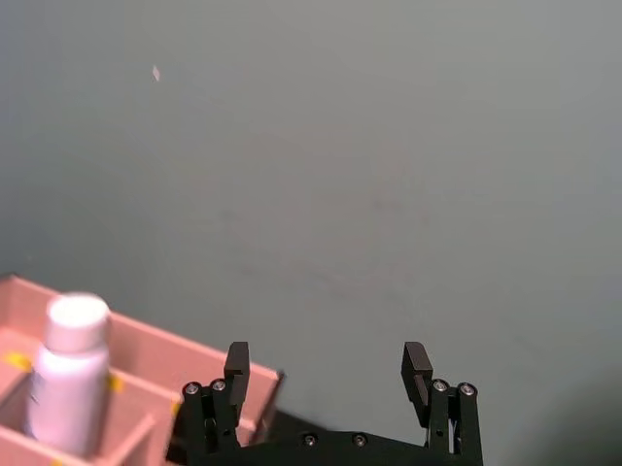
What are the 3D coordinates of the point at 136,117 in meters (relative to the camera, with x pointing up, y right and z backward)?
(0.141, -0.209, -0.463)

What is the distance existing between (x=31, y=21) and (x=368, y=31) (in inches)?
16.12

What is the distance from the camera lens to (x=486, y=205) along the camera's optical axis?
1.355 ft

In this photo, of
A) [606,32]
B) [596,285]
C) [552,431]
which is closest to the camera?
[606,32]

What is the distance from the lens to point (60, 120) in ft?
1.58

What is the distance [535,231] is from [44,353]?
45.1cm

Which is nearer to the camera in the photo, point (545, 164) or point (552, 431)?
point (545, 164)

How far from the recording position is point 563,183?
1.298ft

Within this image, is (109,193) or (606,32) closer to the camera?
(606,32)

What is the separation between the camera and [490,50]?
384 mm

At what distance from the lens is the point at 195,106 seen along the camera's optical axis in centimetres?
44.7

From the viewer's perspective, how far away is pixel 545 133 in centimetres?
38.9

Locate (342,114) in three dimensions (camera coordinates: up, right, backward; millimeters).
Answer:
(131, 37, -420)

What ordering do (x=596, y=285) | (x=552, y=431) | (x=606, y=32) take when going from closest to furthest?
(x=606, y=32), (x=596, y=285), (x=552, y=431)

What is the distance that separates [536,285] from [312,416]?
31.4 centimetres

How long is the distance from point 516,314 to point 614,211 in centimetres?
14.6

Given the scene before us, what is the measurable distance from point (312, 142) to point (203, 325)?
0.27 metres

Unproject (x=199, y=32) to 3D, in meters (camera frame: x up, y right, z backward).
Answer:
(0.228, -0.124, -0.431)

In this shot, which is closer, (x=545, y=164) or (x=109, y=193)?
(x=545, y=164)

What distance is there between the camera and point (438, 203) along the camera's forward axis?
0.42 m

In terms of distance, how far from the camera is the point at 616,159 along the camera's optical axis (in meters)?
0.38

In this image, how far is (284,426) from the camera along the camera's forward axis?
1.496 feet

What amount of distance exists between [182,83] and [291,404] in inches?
16.55
